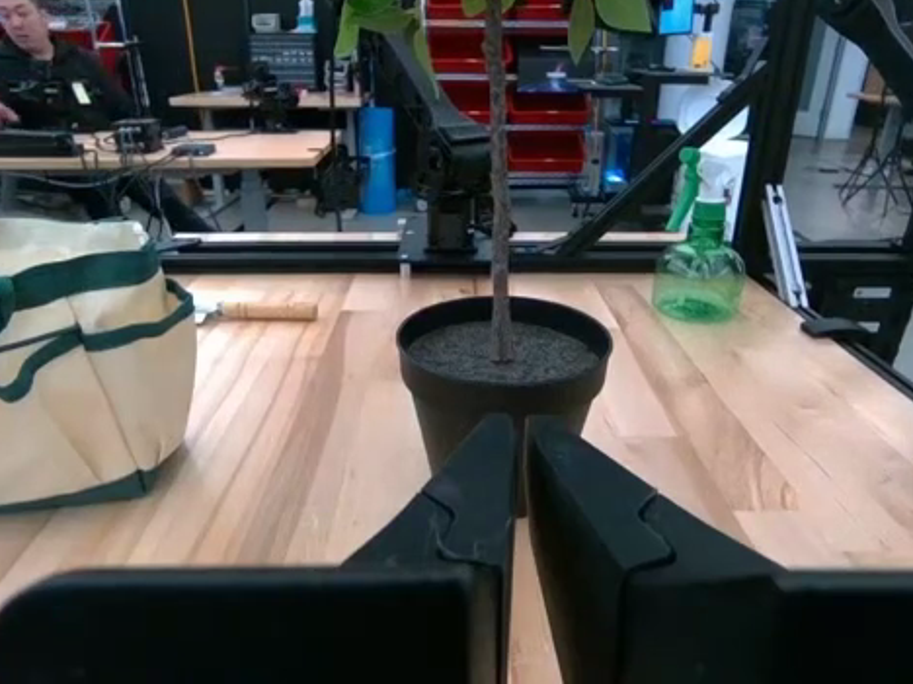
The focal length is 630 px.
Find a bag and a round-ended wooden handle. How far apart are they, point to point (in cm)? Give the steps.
Bag: pixel (18, 343), depth ~ 31.8 cm
Round-ended wooden handle: pixel (238, 310), depth ~ 62.7 cm
Offset in the image plane ~ 3.1 cm
Depth offset = 62.7 - 31.8 = 30.9 cm
Distance = sqrt(offset in the image plane**2 + depth offset**2) = sqrt(3.1**2 + 30.9**2) = 31.1 cm
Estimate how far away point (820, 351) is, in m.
0.57
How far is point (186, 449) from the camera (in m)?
0.42
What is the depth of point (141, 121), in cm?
203.8
